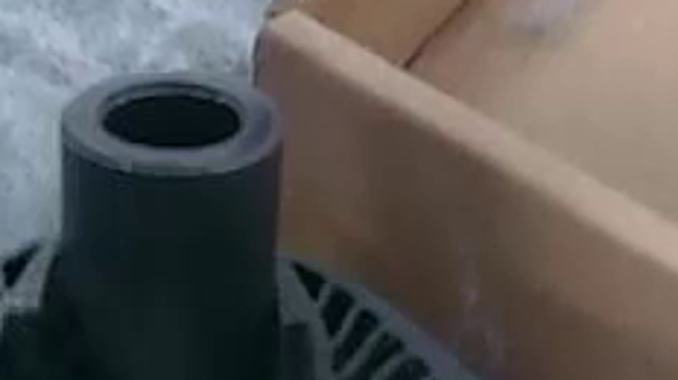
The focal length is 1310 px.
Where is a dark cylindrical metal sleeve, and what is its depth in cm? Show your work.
Position in the image: (162, 282)
Edges: (51, 294), (276, 298)
Size in pixels = sqrt((276 - 51)^2 + (298 - 294)^2) = 225 px
Physical size ≈ 2.0 cm
Distance from the camera = focal length * physical size / size in pixels = 1310 * 2.0 / 225 = 11.6 cm
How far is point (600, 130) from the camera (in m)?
0.20
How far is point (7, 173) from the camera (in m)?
0.18
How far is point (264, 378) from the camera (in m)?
0.12
